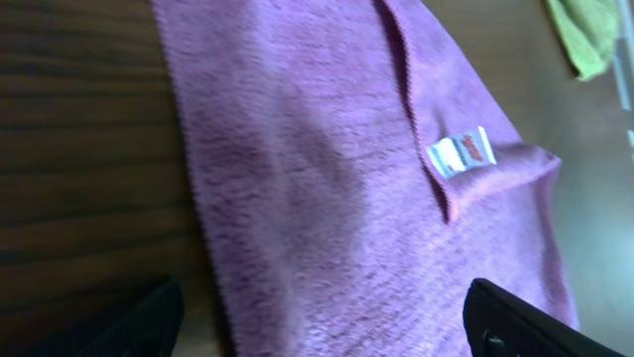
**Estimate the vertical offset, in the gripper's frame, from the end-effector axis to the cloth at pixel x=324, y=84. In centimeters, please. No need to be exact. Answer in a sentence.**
The TCP, moving up or down in the tool frame to center on the cloth at pixel x=324, y=84, needs to go 5 cm up.

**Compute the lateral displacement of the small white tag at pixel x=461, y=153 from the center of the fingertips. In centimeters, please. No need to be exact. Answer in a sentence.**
The off-center distance of the small white tag at pixel x=461, y=153 from the gripper centerline is 8 cm right.

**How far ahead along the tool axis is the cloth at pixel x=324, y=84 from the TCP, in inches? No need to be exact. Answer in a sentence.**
Along where the gripper points, the separation between its tips and the cloth at pixel x=324, y=84 is 3 in.

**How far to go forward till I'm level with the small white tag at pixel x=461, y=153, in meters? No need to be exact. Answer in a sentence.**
The approach depth from the fingertips to the small white tag at pixel x=461, y=153 is about 0.10 m.

